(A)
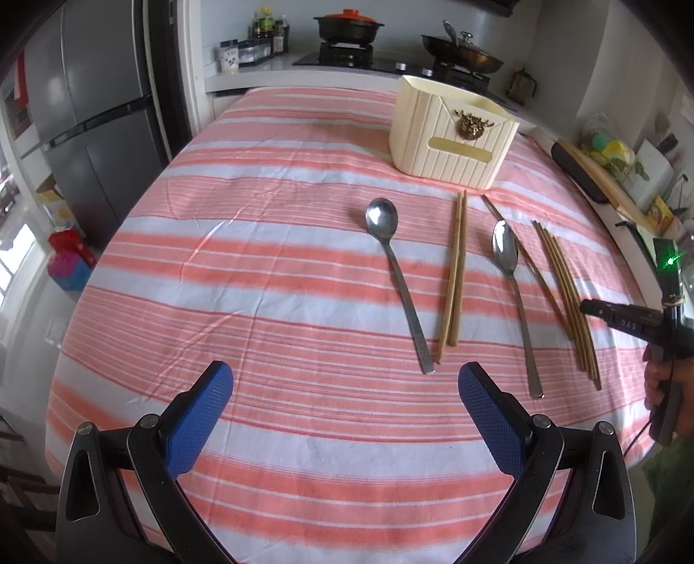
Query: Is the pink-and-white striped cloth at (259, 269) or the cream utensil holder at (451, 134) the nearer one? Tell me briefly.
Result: The pink-and-white striped cloth is nearer.
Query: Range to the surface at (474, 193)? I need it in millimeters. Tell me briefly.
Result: Maybe 342mm.
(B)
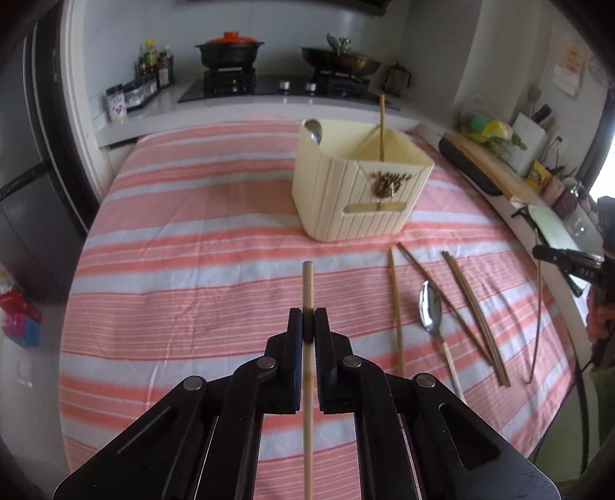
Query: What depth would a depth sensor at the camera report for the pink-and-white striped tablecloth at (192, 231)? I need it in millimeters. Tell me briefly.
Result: Approximately 295mm.
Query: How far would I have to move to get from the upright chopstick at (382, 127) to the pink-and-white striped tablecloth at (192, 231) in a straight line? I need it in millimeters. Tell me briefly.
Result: Looks like 320mm.
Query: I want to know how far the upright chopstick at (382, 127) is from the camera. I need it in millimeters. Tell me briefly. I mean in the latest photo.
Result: About 319mm.
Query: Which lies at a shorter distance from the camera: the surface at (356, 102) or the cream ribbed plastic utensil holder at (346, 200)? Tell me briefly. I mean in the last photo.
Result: The cream ribbed plastic utensil holder at (346, 200).
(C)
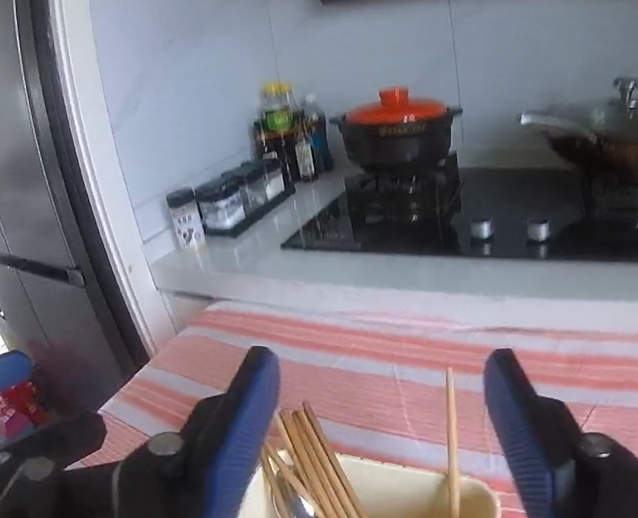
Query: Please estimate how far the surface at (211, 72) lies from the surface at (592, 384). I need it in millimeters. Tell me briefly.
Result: Approximately 930mm.
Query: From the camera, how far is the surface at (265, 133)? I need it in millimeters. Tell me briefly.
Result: I'd say 1066mm.
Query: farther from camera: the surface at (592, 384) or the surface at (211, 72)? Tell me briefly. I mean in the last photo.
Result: The surface at (211, 72) is the farther one.
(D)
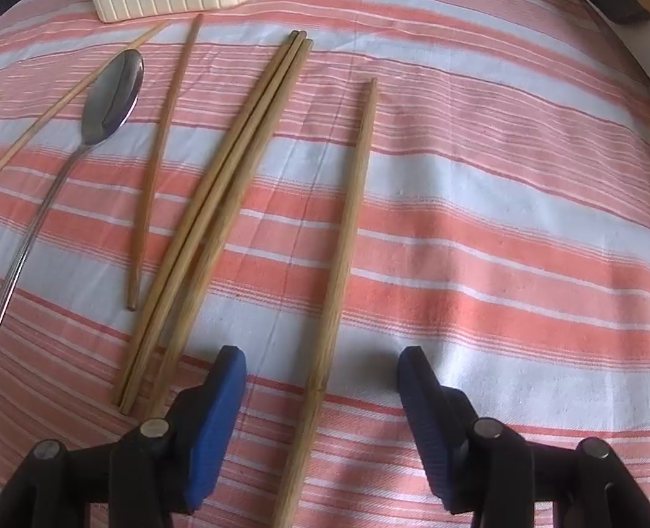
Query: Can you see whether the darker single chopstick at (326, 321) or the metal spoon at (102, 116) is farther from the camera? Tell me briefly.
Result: The metal spoon is farther.
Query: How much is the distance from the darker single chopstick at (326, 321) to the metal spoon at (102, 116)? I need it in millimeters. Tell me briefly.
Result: About 165mm apart.
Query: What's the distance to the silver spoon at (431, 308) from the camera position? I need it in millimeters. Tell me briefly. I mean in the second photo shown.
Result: Around 255mm.
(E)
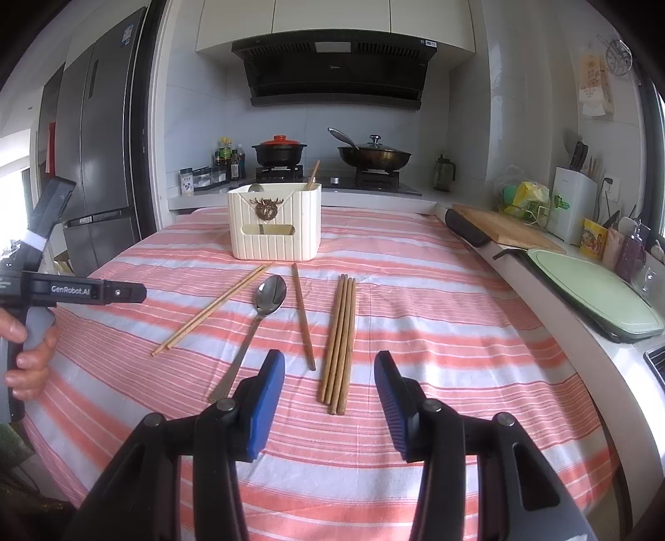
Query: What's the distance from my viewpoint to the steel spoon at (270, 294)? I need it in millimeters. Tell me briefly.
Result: Roughly 326mm.
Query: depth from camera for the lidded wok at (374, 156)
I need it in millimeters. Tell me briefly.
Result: It's about 897mm away.
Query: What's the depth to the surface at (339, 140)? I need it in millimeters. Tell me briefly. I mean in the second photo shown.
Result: That's 327mm.
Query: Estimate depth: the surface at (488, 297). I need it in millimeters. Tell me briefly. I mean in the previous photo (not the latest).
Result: About 133mm from the camera.
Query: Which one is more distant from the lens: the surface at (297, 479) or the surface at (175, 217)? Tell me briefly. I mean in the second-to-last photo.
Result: That would be the surface at (175, 217).
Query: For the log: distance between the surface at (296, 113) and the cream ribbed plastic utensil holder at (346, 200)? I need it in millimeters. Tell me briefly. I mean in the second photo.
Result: About 451mm, straight-line.
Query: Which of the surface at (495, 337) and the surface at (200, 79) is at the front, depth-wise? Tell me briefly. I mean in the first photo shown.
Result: The surface at (495, 337) is nearer.
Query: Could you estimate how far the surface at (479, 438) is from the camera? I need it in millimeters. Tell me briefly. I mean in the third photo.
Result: Somewhere near 412mm.
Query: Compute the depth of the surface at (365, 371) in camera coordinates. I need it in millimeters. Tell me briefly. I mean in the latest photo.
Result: About 235mm from the camera.
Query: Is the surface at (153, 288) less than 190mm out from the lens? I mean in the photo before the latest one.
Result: yep
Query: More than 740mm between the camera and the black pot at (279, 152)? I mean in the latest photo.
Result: yep
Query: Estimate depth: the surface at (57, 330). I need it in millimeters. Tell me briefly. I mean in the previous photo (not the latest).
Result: Its depth is about 126mm.
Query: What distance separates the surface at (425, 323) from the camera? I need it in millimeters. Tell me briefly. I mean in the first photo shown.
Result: About 215mm from the camera.
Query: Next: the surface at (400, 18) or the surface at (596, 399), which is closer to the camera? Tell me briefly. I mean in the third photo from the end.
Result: The surface at (596, 399).
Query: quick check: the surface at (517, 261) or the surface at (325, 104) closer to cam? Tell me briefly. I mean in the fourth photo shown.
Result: The surface at (517, 261) is closer to the camera.
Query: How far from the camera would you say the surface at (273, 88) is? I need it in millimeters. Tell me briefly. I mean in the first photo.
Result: Looks like 563mm.
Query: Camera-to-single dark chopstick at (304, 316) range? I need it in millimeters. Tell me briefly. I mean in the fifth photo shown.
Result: Maybe 304mm.
